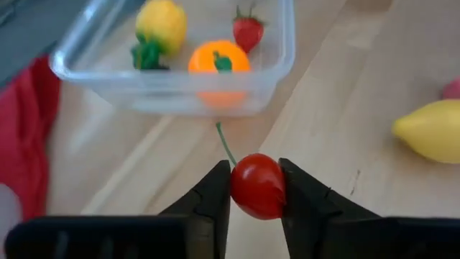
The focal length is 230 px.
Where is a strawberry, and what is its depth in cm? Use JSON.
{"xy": [248, 32], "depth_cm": 22.7}
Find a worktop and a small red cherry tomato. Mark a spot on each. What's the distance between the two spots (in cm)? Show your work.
Worktop: at (345, 86), depth ≈ 21.2 cm
Small red cherry tomato: at (258, 186), depth ≈ 8.8 cm
Difference in the image plane ≈ 11.2 cm
Depth difference = 21.2 - 8.8 = 12.4 cm
Straight-line distance = sqrt(difference in the image plane^2 + depth difference^2) = sqrt(11.2^2 + 12.4^2) = 16.7 cm
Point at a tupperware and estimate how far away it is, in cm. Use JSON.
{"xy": [173, 89], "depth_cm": 14.9}
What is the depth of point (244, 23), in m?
0.227
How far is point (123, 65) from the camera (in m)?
0.253
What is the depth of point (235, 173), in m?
0.095
